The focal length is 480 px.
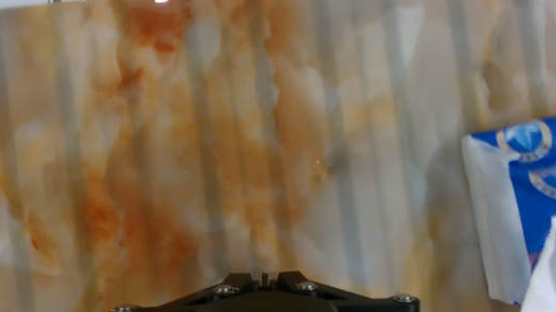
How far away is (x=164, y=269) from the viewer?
0.289 metres

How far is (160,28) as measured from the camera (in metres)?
0.291

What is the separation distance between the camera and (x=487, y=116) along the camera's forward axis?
290 mm

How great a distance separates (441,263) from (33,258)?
0.246m

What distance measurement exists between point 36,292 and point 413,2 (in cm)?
28.8

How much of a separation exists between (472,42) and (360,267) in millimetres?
151

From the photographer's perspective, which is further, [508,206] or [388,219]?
[388,219]

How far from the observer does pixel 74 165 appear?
0.950 feet

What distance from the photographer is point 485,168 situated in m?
0.266

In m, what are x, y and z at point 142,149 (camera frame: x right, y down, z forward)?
(-0.083, -0.004, 0.290)

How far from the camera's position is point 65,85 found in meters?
0.290

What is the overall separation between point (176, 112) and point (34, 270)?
5.07 inches

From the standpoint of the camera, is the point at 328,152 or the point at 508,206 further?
the point at 328,152

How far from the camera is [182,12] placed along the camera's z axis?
29.1 cm

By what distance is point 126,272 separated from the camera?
28.9 centimetres

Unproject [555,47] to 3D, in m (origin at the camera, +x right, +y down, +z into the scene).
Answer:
(0.166, -0.065, 0.291)

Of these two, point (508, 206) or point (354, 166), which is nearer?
point (508, 206)

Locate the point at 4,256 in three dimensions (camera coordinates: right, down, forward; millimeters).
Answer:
(-166, 61, 289)

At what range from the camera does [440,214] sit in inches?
11.39

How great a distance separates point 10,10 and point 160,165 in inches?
5.24

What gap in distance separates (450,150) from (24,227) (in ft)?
0.859
